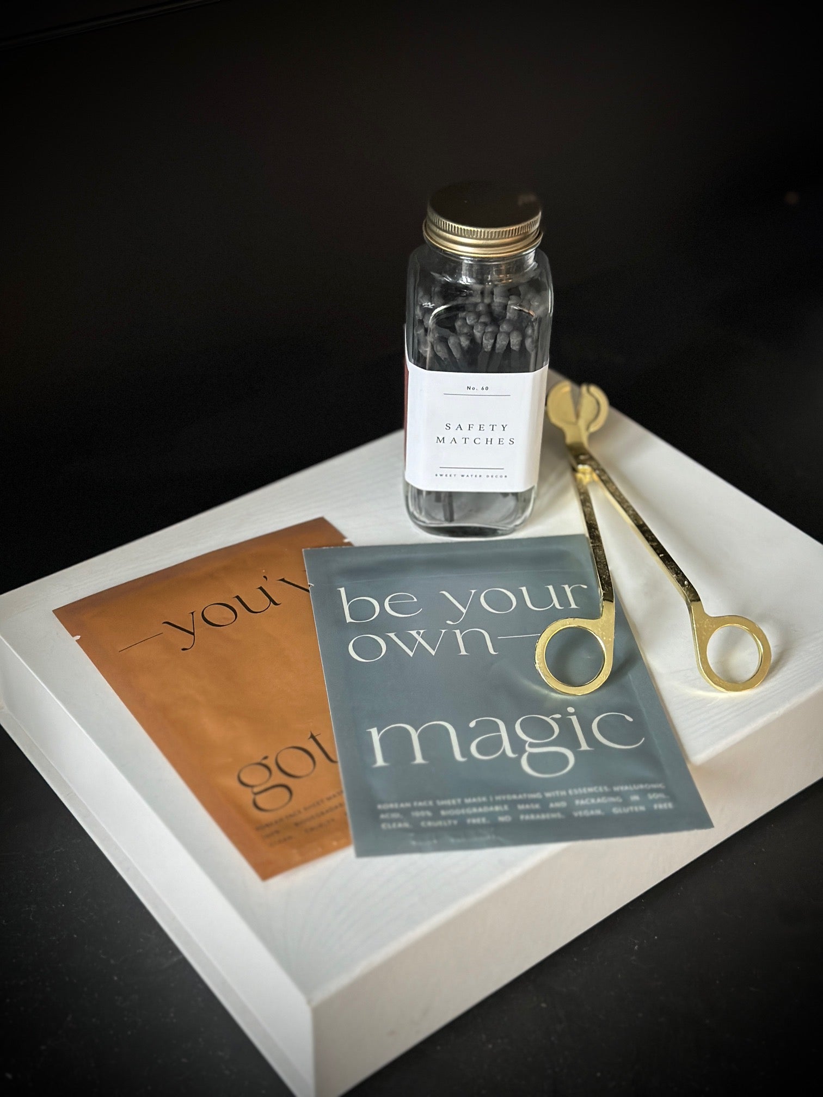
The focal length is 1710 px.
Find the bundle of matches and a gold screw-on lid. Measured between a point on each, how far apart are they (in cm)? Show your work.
Bundle of matches: at (478, 329), depth ≈ 64.2 cm
Gold screw-on lid: at (483, 221), depth ≈ 62.0 cm
Offset in the image plane ≈ 3.7 cm
Depth offset = 64.2 - 62.0 = 2.2 cm
Total distance = sqrt(offset in the image plane^2 + depth offset^2) = sqrt(3.7^2 + 2.2^2) = 4.3 cm
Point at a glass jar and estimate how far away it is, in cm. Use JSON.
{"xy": [477, 361], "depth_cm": 65.0}
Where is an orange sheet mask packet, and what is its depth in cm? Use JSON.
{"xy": [232, 689], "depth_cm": 62.6}
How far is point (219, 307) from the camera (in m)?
0.82
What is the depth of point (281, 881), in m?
0.56
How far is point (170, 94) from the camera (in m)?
0.73
